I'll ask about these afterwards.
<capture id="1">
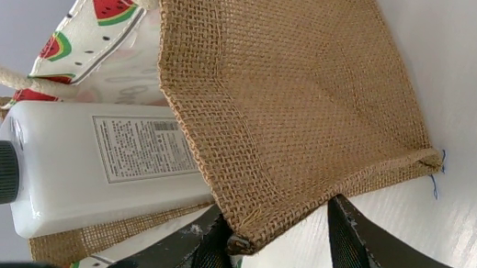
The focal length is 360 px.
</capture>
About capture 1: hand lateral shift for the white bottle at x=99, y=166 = Left 11.5 cm
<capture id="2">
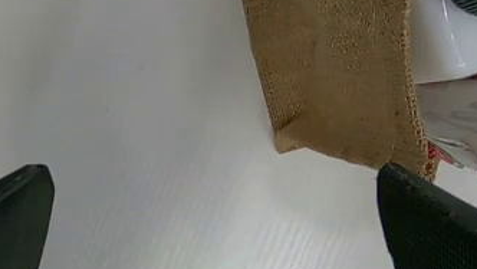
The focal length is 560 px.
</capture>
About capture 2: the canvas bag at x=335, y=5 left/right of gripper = Right
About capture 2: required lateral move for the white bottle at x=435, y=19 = Right
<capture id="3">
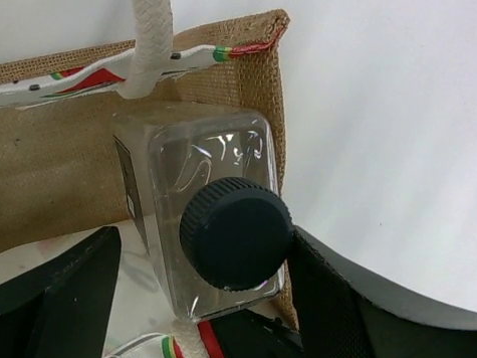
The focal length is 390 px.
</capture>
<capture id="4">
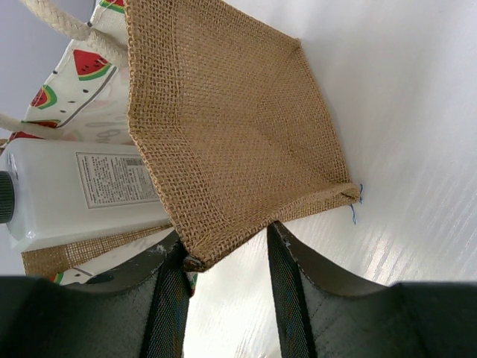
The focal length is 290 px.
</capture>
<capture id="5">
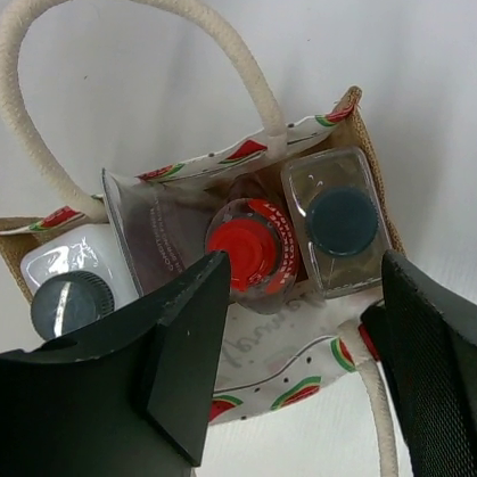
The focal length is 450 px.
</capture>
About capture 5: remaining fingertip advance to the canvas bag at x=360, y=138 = 9.6 cm
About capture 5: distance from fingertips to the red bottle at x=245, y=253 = 4.1 cm
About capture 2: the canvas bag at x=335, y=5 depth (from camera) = 26.6 cm
